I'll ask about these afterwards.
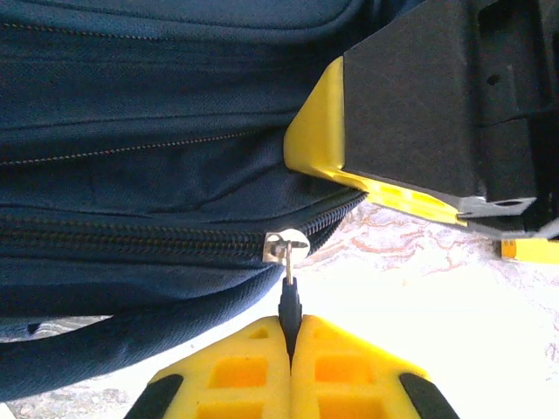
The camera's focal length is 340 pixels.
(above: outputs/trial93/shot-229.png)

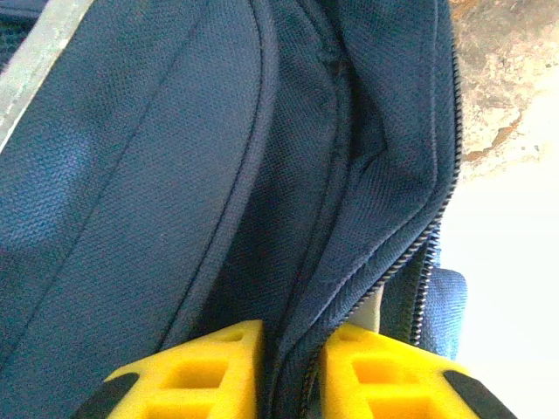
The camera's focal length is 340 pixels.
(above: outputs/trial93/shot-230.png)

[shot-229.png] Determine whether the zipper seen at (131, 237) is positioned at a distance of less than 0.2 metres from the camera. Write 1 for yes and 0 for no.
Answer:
1
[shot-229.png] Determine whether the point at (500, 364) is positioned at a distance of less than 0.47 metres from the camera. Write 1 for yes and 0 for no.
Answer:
1
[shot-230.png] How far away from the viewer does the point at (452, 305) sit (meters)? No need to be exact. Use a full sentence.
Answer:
The picture puts the point at (452, 305) at a depth of 0.11 metres.
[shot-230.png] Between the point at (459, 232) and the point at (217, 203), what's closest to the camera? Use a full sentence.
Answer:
Between the point at (459, 232) and the point at (217, 203), the one more in the foreground is the point at (217, 203).
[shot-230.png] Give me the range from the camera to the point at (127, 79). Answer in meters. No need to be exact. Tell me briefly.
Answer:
The point at (127, 79) sits 0.08 metres from the camera.
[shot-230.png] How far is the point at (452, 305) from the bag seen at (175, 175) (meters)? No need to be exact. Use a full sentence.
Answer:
A straight line from the point at (452, 305) to the bag seen at (175, 175) would be 0.09 metres long.
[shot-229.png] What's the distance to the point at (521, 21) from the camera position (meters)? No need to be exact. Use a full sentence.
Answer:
The estimated depth of the point at (521, 21) from the camera is 0.08 metres.
